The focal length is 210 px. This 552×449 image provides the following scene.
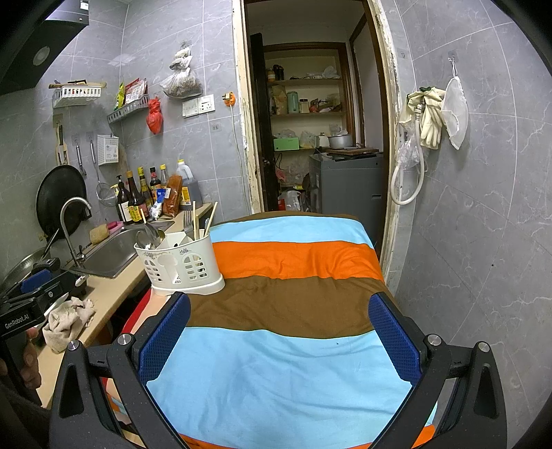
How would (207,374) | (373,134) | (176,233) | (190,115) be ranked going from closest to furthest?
(207,374)
(176,233)
(190,115)
(373,134)

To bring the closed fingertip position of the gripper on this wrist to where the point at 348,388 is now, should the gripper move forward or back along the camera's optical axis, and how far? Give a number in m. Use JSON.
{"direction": "forward", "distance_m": 0.085}

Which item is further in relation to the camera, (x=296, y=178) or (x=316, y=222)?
(x=296, y=178)

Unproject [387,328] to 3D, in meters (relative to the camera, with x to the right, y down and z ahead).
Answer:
(0.052, 0.045, 0.083)

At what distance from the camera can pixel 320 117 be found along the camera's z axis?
6.561 ft

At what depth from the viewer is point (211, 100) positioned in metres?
0.82

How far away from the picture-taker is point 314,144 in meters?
2.03

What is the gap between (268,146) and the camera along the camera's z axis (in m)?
1.76

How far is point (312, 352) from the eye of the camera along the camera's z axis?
11.02 inches

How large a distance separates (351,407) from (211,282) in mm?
357

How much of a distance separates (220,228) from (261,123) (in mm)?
1297

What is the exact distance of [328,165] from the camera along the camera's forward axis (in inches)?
49.79

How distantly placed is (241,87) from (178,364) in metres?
1.03

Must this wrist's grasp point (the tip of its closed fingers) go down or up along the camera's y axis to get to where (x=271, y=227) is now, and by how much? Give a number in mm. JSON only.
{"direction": "up", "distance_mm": 53}

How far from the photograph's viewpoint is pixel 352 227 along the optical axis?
64.7 centimetres

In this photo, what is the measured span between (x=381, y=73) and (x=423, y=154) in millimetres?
481

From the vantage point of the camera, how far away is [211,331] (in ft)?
1.09

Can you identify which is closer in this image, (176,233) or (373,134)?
(176,233)

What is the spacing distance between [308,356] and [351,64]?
2.33 meters

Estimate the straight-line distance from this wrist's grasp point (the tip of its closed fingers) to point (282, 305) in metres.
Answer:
0.27

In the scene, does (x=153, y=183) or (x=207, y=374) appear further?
(x=153, y=183)

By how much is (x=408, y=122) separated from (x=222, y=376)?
3.397 ft

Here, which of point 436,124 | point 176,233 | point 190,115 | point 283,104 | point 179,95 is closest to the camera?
point 176,233

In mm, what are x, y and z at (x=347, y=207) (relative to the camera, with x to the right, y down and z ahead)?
(475, -170, 1383)

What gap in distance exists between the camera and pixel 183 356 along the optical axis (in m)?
0.28

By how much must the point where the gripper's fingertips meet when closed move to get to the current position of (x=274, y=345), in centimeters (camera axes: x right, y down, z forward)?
(-0.6, 13.8, 16.7)

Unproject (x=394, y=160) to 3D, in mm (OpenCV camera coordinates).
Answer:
(577, -355, 891)
